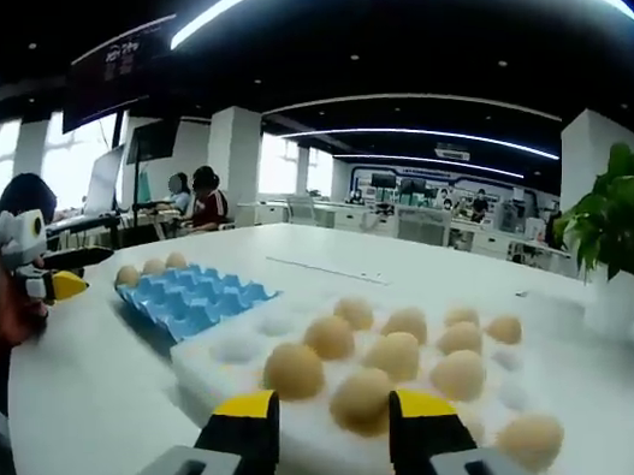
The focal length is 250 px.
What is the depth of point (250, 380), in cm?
15.0
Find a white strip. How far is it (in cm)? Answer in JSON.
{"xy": [367, 156], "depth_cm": 596.7}
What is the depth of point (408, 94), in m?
2.984
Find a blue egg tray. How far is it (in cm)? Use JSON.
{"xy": [199, 301], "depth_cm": 24.3}
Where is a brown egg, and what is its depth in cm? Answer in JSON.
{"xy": [329, 337], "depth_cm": 18.8}
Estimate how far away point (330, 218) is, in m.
3.023
